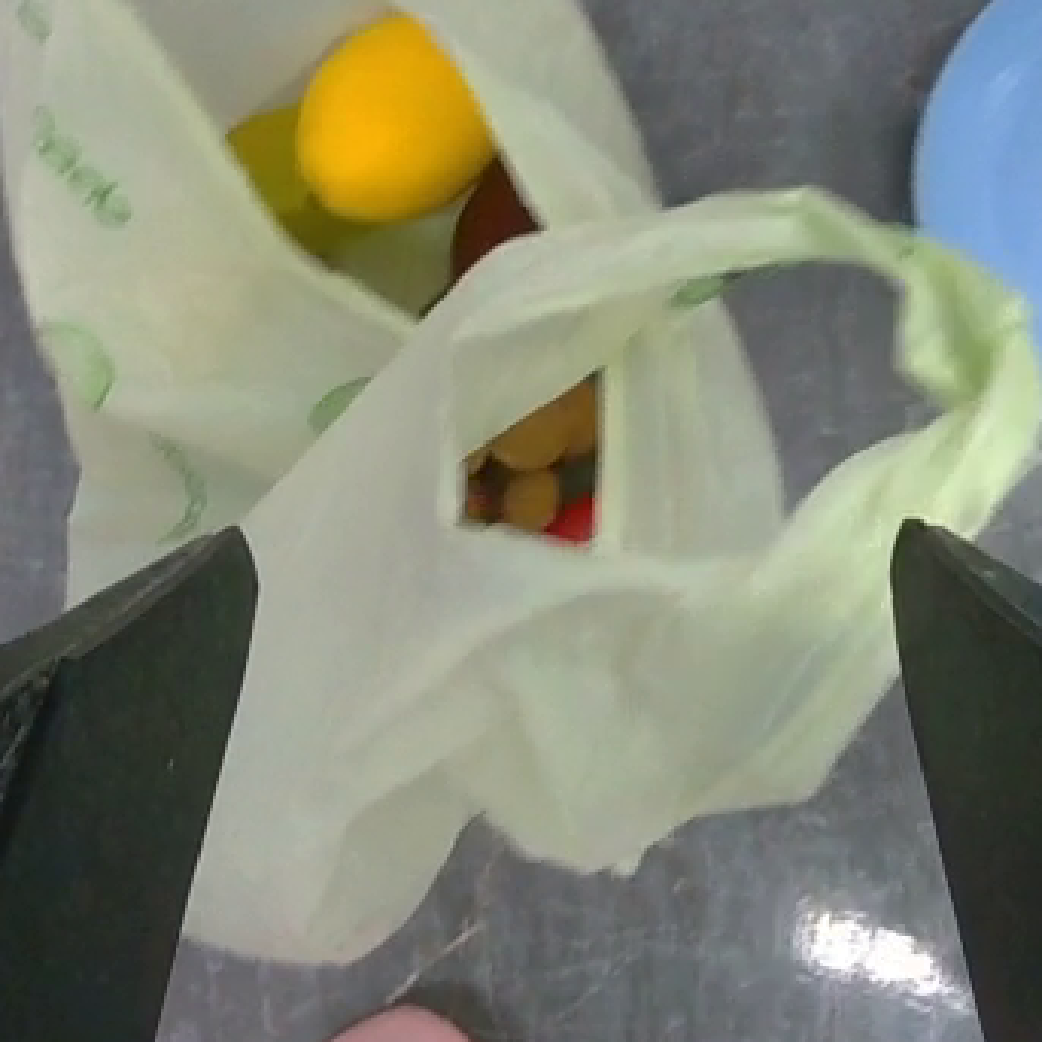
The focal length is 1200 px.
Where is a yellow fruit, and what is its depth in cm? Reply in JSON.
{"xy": [393, 141], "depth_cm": 40.8}
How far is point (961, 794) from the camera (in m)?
0.122
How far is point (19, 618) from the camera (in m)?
0.508
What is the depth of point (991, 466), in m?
0.181
